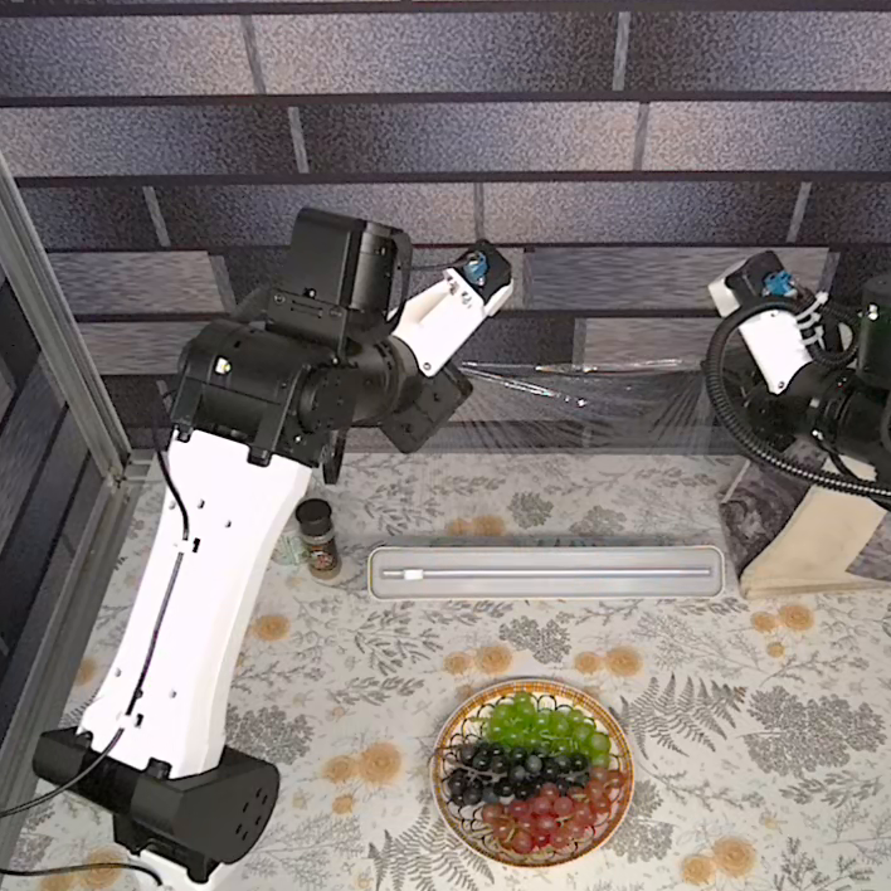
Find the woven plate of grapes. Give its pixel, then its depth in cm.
(534, 774), 89.9 cm
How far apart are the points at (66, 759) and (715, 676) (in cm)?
71.0
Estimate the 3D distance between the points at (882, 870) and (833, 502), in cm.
36.9
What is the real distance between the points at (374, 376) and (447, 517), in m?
0.598
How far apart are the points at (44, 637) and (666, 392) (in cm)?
84.2
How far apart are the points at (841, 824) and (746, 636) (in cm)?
23.1
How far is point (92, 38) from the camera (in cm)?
86.2
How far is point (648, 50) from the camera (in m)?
0.885
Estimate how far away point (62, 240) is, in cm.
102.7
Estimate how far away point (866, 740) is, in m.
0.975
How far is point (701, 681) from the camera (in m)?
1.015
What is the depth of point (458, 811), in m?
0.898
